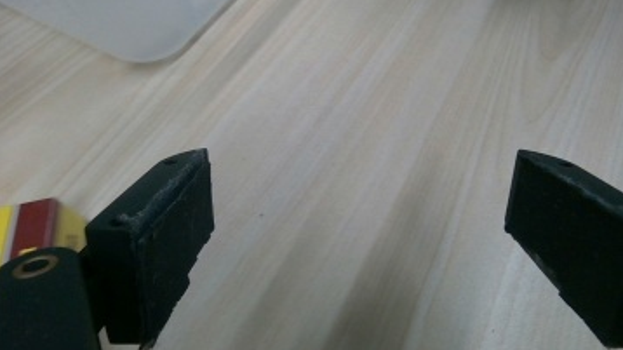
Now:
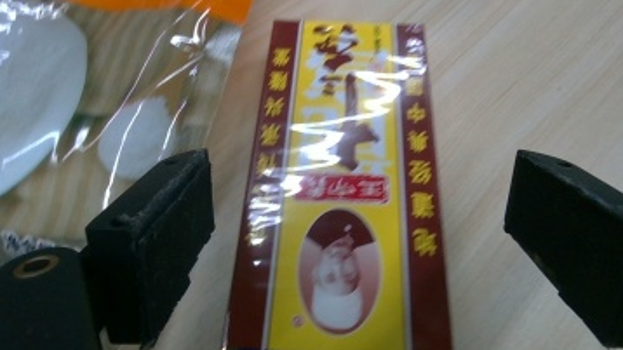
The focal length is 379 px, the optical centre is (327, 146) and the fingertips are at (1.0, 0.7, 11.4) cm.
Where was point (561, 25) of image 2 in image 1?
[274, 126]
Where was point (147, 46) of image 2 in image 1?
out of view
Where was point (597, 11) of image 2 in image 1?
[315, 100]
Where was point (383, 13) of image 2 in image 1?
[68, 155]
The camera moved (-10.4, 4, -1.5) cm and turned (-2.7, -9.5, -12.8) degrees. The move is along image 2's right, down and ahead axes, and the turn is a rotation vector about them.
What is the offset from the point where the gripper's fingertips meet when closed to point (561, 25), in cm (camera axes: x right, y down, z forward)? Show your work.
In image 1: (274, 126)
Lens distortion: small
Without the rotation = (274, 126) rotated by (2.7, 9.5, 12.8) degrees = (344, 104)
Disparity in x = 344 − 561 = -217 px
Pixels from centre = 344 − 327 = 17 px
Depth = (focal length × move right − pixels from centre × move ahead) / disparity = (379 × (-10.4) − 17 × (-1.5)) / (-217) = (-3941.6 − (-25.5)) / (-217) = -3916.1 / (-217) = 18.0 cm
Right of the camera = (x − centre x) × depth / focal length = (561 − 327) × 18.0 / 379 = 11.1 cm
Down from the camera = (y − centre y) × depth / focal length = (25 − 146) × 18.0 / 379 = -5.7 cm
From the fingertips = (right, down, depth) − fingertips = (11.1, -5.7, 18.0) − (1.0, 0.7, 11.4) = (10.1, -6.4, 6.6) cm
Would closing now pinch that exact spot? no
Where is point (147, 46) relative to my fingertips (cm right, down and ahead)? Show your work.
In image 1: out of view, so can't triangulate
Depth ≈ 13.2 cm
Right of the camera = (x − centre x) × depth / focal length = (147 − 327) × 13.2 / 379 = -6.3 cm
Down from the camera = (y − centre y) × depth / focal length = (46 − 146) × 13.2 / 379 = -3.5 cm
From the fingertips = (right, down, depth) − fingertips = (-6.3, -3.5, 13.2) − (1.0, 0.7, 11.4) = (-7.3, -4.2, 1.8) cm
Would closing now pinch that exact spot? no
